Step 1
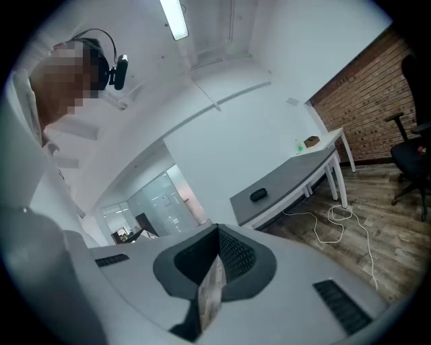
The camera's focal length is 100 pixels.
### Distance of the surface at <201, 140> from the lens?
It's 1.47 m away.

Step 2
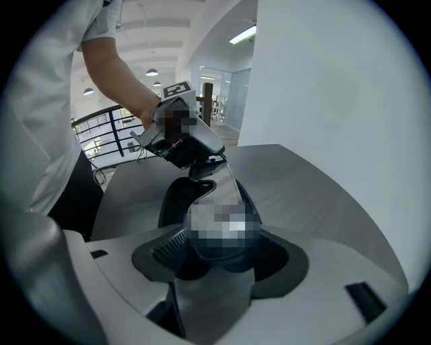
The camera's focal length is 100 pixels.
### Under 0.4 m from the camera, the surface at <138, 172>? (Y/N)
Y

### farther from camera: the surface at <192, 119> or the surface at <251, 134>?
My answer is the surface at <251, 134>.

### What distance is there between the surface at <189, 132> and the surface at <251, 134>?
Estimated: 0.73 m.

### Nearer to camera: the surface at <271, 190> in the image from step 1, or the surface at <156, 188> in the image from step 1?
The surface at <271, 190> in the image from step 1.

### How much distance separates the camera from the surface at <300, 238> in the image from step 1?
I'd estimate 0.92 m.

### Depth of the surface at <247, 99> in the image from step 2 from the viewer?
About 0.69 m.

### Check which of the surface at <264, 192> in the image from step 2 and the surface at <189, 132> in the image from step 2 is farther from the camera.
My answer is the surface at <264, 192> in the image from step 2.

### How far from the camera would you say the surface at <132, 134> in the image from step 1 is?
About 1.48 m.

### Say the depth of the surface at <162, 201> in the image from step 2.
Close to 0.19 m.

